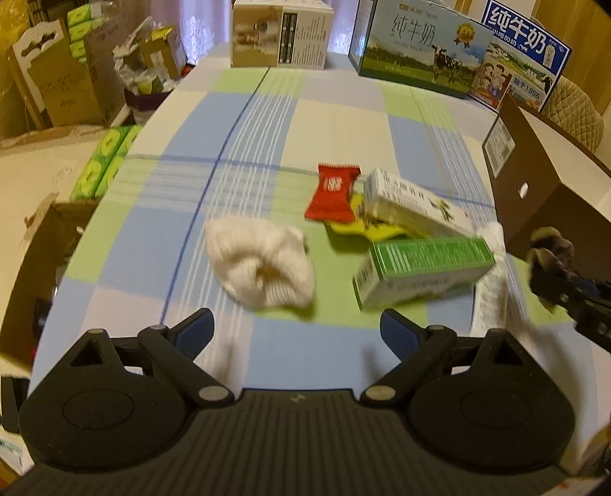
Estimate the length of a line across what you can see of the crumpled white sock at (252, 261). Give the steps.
Physical size ≈ 7.1 cm
Edge pixels: (209, 263), (310, 260)
Apparent size = √((310 − 209)² + (263 − 260)²) = 101 px
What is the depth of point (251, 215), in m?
0.272
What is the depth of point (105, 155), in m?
0.557
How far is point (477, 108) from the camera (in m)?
0.521
